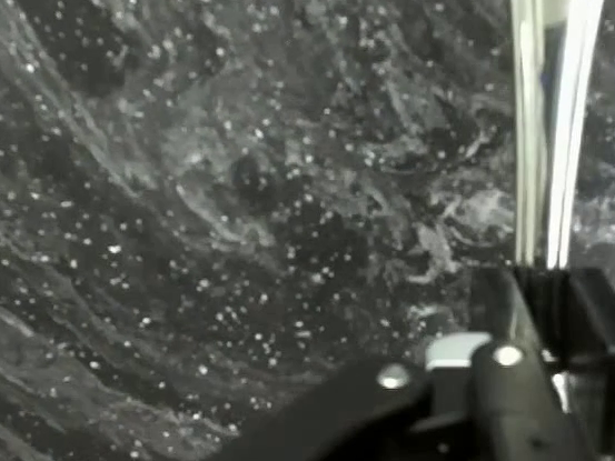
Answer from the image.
1. How far away does the surface at x=276, y=103 sit from the point where this was shot (cm)? Digits only.
19.1
2. How far away does the surface at x=9, y=343 sit from the point where this was shot (cm)? Digits only.
20.5
3. How far away does the surface at x=140, y=298 sit from the point where this was shot (cm)? Digits only.
20.1
4. How far away does the surface at x=565, y=377 sit from the point where this was shot (cm)? Digits only.
16.3
5. How far away does the surface at x=206, y=243 sit from the point where this was shot (cm)? Digits only.
19.8
6. How far away does the surface at x=159, y=451 sit from the point where this was shot (cm)? Digits only.
20.9
